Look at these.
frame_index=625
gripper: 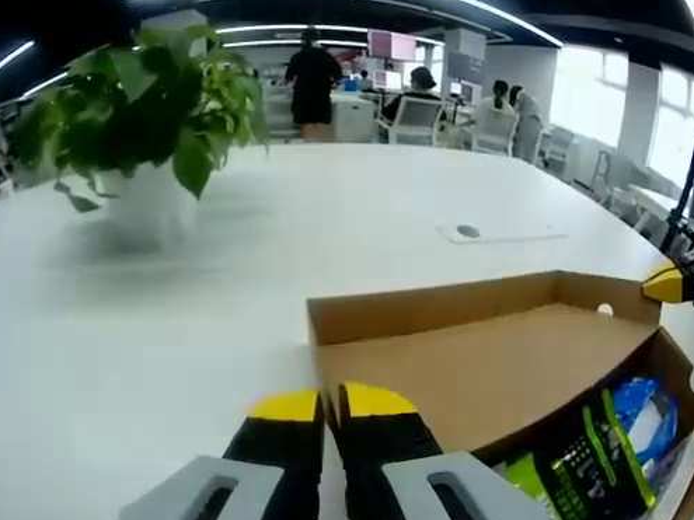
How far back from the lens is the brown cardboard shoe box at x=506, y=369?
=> 17.8 cm
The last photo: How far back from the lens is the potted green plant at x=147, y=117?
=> 23.4 cm
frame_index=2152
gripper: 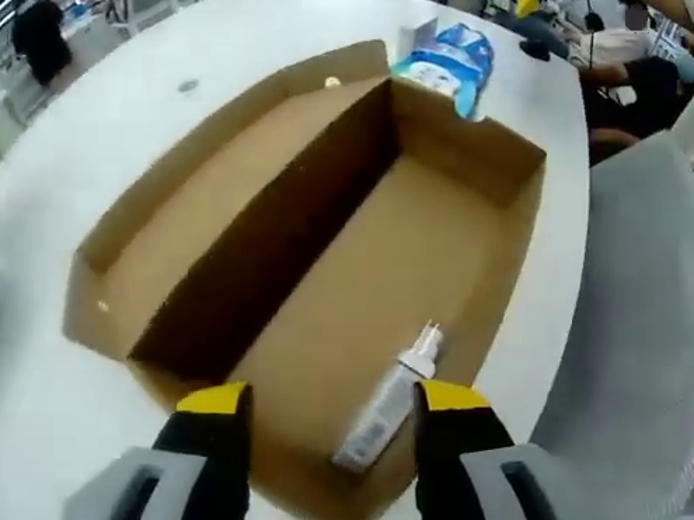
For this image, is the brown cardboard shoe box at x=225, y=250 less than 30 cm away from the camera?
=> Yep
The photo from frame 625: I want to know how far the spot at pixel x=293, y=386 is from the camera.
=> 21.6 cm
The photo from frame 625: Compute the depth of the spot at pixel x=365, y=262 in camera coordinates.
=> 36.3 cm
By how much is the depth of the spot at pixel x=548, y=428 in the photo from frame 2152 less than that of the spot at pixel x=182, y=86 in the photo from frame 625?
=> 4.9 cm
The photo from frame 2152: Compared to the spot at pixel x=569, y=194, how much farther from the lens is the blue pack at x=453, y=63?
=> 4.5 cm
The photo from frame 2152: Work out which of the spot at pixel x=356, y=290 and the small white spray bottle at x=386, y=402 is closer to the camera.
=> The small white spray bottle at x=386, y=402
